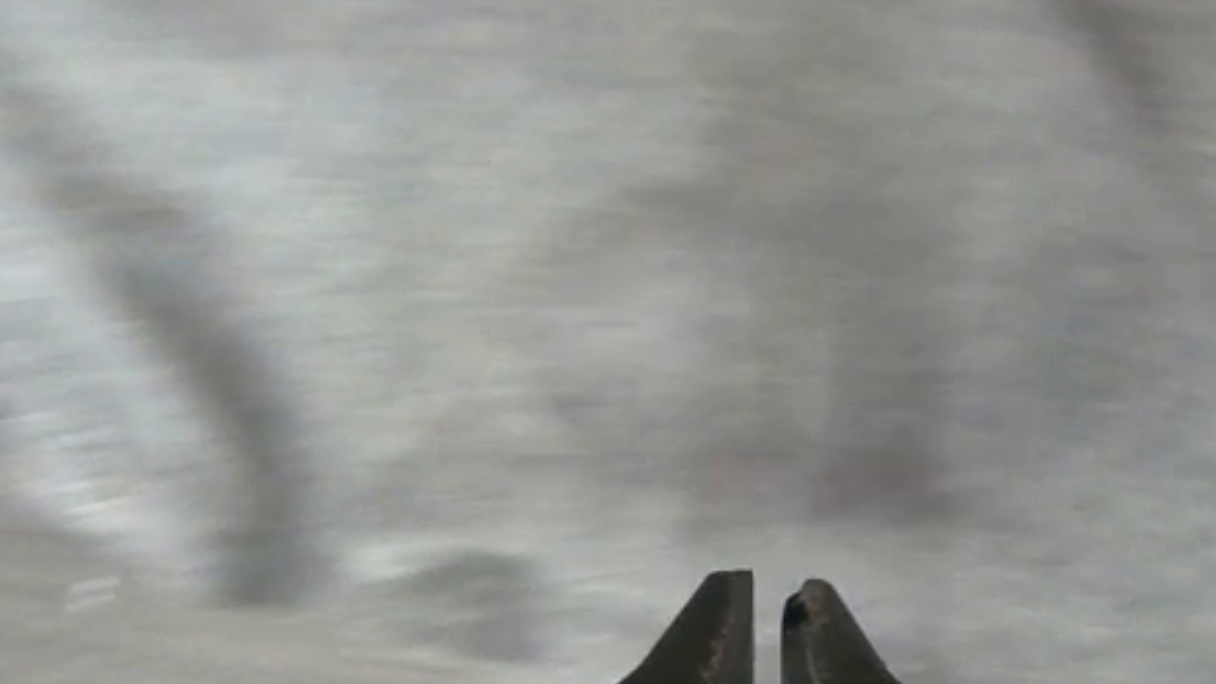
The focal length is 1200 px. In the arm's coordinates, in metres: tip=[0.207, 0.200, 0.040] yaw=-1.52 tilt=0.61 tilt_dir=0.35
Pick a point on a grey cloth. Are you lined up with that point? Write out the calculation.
Grey cloth: pixel (536, 219)
Spot straight below the gripper: (804, 528)
Offset right in the image ≈ -0.038 m
Offset up in the image ≈ 0.044 m
Image right, in the arm's axes = (cos(yaw), sin(yaw)) = (cos(-1.52), sin(-1.52)) = (0.051, -0.999)
Image up, in the arm's axes = (-sin(yaw), cos(yaw)) = (0.999, 0.051)
Move = offset right × image right + offset up × image up = -0.038 × (0.051, -0.999) + 0.044 × (0.999, 0.051) = (0.042, 0.040) m
Goal = tip + move = (0.207, 0.200) + (0.042, 0.040) = (0.249, 0.240) m
Distance to move = √(0.042² + 0.040²) = 0.058 m
Lined up (within 0.02 m)? 0.058 ≥ 0.02, so no
